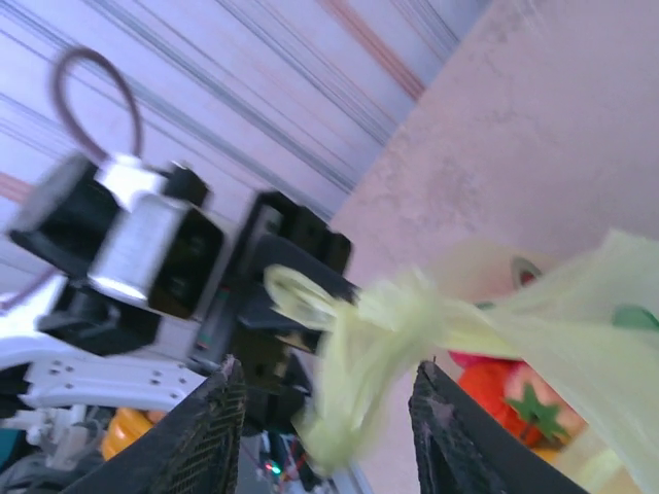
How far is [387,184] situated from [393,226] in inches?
3.58

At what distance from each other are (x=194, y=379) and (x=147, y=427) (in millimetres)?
412

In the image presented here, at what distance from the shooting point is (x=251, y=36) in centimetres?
63.4

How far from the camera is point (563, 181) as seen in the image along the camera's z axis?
43.3 centimetres

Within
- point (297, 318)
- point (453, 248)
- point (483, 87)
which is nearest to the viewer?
point (297, 318)

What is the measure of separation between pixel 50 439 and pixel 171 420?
1070mm

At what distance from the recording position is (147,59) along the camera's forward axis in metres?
0.596

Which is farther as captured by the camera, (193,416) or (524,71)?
(524,71)

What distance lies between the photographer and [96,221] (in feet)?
0.709

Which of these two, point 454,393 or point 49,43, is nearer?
point 454,393

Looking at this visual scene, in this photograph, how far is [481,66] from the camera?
620 millimetres

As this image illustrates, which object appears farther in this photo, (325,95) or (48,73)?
(325,95)

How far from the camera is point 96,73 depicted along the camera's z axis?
1.901 feet

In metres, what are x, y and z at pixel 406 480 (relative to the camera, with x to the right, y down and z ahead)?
(0.082, 0.243, 0.415)

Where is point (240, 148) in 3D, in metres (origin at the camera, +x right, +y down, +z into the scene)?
(-0.150, -0.166, 0.702)

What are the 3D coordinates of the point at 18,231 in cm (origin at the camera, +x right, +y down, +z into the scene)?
(-16.0, -0.7, 20.8)

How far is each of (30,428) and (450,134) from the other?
1.351 m

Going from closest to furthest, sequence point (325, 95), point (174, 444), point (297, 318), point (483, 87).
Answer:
point (174, 444) → point (297, 318) → point (483, 87) → point (325, 95)

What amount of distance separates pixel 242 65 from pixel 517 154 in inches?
17.19

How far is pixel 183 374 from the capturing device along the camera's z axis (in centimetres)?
47.7

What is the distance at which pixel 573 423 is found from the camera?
0.262 metres

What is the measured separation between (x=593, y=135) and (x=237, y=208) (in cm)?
55.1

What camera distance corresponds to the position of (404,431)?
0.442 metres
